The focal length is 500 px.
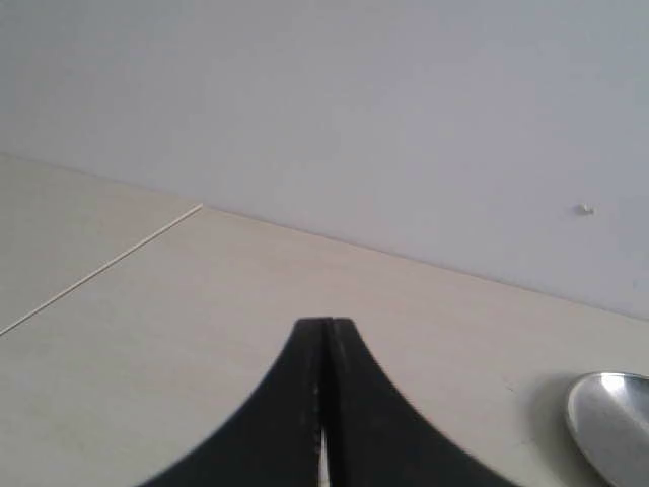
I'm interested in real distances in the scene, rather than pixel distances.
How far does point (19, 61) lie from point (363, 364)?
848 mm

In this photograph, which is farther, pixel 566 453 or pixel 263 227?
pixel 263 227

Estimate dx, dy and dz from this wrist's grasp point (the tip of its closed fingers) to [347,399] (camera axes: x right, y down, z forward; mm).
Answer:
(2, -3, -39)

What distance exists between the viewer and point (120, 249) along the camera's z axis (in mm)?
608

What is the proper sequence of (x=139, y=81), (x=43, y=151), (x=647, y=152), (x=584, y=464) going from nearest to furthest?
(x=584, y=464)
(x=647, y=152)
(x=139, y=81)
(x=43, y=151)

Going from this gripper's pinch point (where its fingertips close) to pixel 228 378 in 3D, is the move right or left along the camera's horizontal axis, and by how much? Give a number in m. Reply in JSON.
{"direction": "left", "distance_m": 0.082}

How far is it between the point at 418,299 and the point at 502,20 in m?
0.329

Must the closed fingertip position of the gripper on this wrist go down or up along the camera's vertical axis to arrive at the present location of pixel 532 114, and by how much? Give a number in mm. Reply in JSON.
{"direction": "up", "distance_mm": 155}

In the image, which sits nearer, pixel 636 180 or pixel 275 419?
pixel 275 419

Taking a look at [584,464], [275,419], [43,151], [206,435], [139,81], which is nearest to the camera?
[275,419]

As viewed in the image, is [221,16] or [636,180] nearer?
[636,180]

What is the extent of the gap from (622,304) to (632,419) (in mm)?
231

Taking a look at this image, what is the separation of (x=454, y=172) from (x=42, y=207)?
55.0 centimetres

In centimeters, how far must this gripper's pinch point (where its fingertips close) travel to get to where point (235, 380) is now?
33.5

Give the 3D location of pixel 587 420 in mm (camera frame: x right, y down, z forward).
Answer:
(231, 174, 441)

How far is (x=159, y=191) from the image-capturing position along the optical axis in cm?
78.9

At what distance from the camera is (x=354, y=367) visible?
0.091 meters

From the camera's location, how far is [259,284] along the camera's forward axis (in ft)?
1.910

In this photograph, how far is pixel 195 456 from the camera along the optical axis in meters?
0.064

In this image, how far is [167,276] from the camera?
1.868 ft

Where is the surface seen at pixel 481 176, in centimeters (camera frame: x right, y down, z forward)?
(19.9, -5.7, 62.9)

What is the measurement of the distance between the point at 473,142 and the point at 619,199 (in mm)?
181

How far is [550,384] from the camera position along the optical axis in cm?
49.5

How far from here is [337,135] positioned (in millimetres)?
661

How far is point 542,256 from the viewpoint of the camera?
653mm

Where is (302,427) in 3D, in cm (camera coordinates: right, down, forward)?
(-0.3, 3.0, 7.2)

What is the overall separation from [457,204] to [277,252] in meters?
0.246
